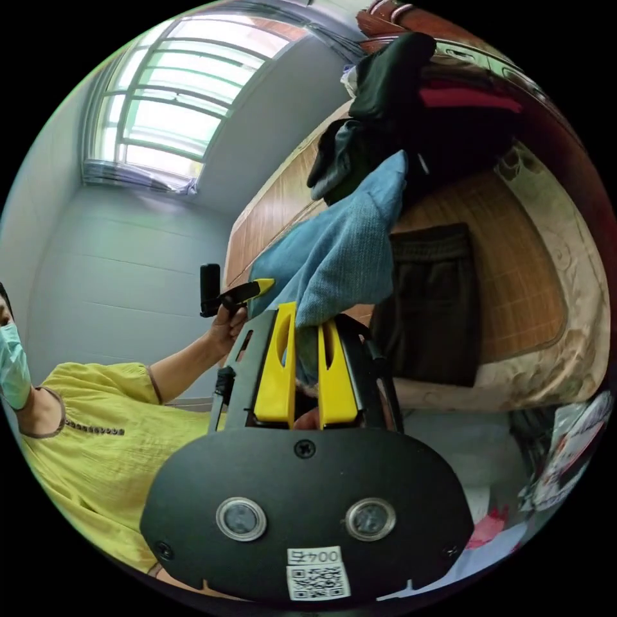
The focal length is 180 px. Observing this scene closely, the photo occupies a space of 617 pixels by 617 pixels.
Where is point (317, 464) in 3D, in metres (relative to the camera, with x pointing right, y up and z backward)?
(0.003, -0.044, -0.041)

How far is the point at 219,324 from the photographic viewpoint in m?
0.280

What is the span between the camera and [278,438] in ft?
0.156

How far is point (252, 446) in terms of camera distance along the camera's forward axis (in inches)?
1.76

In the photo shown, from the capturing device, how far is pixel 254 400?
0.213ft

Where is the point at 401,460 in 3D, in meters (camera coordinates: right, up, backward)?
(0.029, -0.045, -0.040)

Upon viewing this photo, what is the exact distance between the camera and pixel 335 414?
0.200 ft

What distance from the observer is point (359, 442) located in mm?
46

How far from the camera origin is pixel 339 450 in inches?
1.74

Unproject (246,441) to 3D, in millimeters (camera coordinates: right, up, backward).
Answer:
(-19, -40, -46)

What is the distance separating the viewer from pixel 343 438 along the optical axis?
0.047 meters

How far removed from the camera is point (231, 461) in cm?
4.0
